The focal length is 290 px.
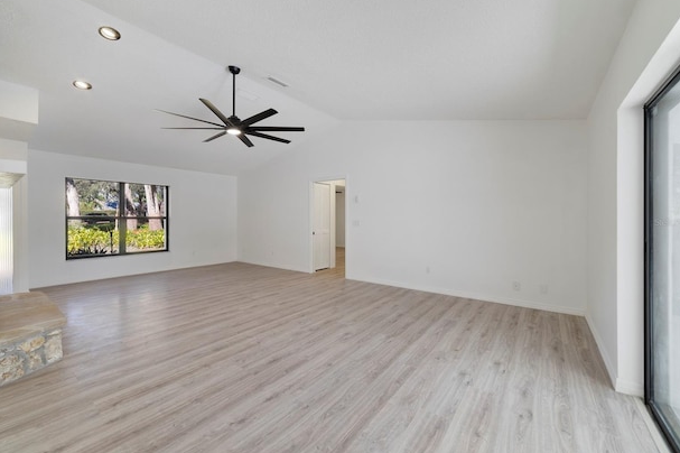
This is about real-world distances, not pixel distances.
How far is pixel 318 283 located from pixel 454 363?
3.39 metres

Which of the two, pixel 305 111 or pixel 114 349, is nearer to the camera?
pixel 114 349

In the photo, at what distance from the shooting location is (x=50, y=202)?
17.5 feet

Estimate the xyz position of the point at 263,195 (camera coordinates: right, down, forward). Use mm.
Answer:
(-2006, -812, 7635)

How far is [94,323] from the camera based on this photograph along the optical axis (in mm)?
3533

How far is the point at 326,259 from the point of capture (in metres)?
7.26

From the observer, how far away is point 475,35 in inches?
88.4

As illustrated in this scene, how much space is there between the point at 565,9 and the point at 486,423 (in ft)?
8.75

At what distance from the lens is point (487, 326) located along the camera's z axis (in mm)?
3530

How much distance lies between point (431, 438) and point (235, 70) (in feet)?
13.1

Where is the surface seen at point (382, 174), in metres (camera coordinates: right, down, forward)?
(0.79, -0.98, 5.51)

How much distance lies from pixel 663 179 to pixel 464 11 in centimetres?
175

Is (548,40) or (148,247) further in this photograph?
(148,247)

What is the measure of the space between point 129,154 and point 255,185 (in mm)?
2834

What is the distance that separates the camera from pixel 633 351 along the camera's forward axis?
221 centimetres

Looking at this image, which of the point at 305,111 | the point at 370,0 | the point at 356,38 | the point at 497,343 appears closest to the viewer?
the point at 370,0

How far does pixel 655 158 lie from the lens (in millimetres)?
2064

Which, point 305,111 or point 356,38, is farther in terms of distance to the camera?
point 305,111

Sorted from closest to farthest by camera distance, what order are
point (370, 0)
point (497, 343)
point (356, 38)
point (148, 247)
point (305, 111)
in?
point (370, 0), point (356, 38), point (497, 343), point (305, 111), point (148, 247)

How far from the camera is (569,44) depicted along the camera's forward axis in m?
2.21

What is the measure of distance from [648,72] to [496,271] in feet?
10.6

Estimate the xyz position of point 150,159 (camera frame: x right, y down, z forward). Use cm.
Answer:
(-410, -144, 625)

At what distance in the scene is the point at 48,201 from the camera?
531cm
